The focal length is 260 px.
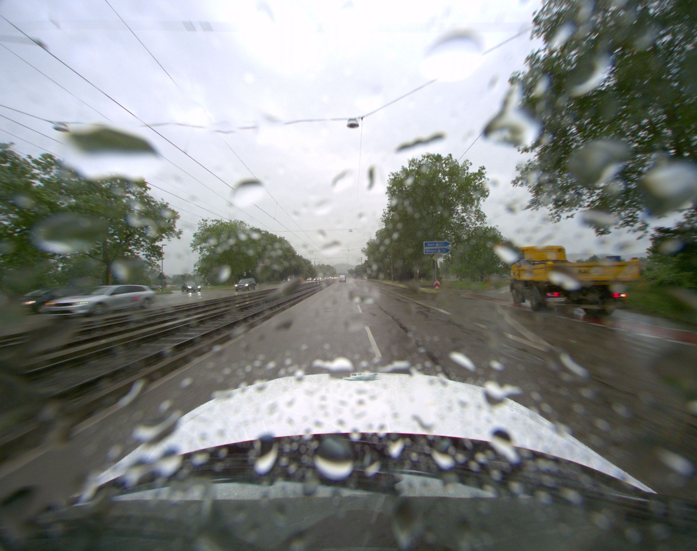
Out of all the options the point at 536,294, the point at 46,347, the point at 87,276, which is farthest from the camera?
the point at 87,276

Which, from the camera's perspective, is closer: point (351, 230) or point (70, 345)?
point (70, 345)

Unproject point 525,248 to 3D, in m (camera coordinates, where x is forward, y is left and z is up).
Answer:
(13.53, -8.92, 1.30)

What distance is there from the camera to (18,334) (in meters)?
8.41

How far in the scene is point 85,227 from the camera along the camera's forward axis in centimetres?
2019

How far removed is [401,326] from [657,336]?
20.5 feet

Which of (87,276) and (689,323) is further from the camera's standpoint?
(87,276)

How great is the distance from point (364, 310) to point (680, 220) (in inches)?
825

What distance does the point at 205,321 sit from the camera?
1015 cm

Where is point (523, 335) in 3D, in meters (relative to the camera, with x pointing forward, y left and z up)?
(6.38, -4.16, -1.49)

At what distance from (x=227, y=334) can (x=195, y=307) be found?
9.67 metres

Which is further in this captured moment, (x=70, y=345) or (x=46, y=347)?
(x=46, y=347)

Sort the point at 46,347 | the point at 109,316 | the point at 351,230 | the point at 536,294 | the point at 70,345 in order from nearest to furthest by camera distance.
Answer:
the point at 70,345
the point at 46,347
the point at 536,294
the point at 109,316
the point at 351,230

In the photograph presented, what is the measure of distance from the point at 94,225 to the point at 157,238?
35.5 ft

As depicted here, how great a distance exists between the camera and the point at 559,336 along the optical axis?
6.31m

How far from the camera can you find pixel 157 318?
11.6 m

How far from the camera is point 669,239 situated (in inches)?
644

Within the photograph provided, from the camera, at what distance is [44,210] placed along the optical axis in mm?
17853

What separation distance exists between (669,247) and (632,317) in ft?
42.3

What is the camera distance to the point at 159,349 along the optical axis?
256 inches

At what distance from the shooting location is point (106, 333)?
8.86m

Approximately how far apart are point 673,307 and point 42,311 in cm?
3002

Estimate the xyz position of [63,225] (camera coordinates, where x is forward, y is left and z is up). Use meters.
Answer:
(18.84, 20.93, 3.48)
